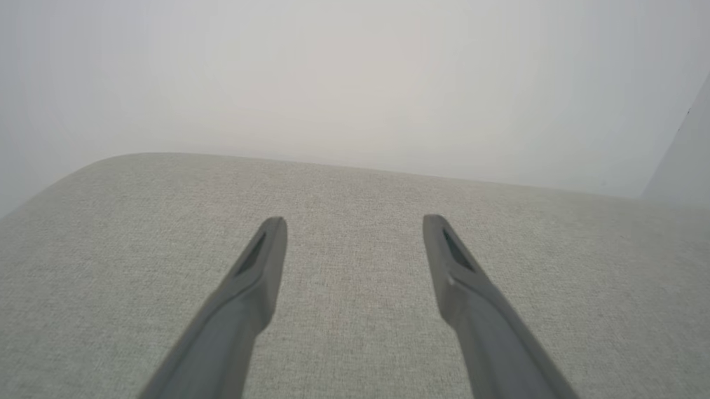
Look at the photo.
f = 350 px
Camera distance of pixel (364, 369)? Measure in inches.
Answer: 9.2 inches.
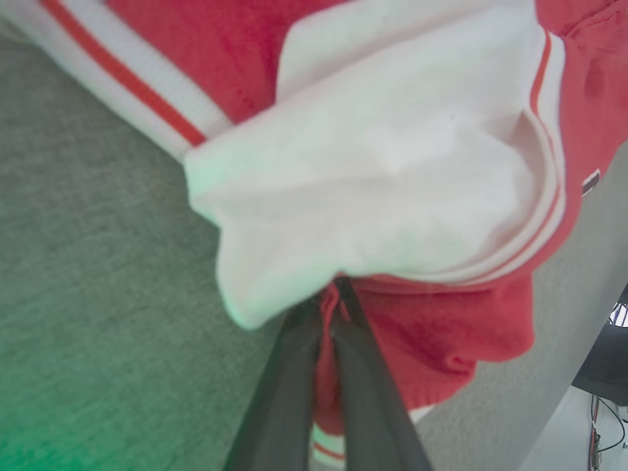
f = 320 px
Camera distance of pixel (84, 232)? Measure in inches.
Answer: 2.6 inches.
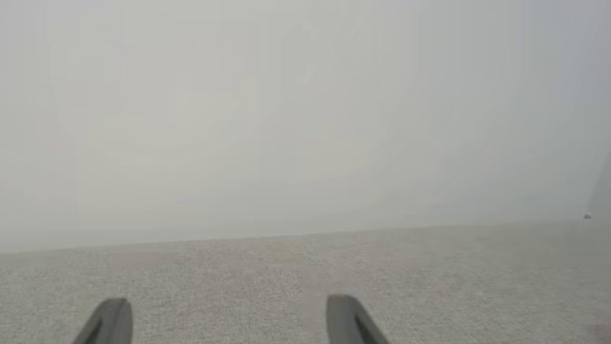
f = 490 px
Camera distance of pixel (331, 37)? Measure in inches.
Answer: 21.7 inches.
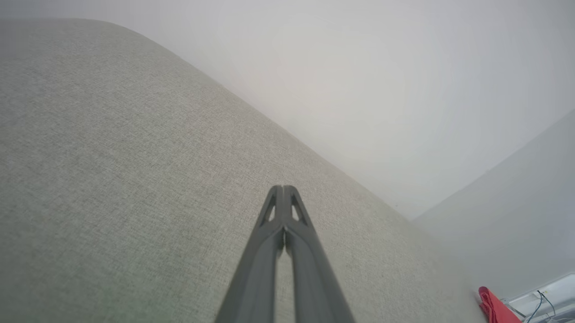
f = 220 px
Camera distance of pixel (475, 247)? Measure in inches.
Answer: 33.7 inches.
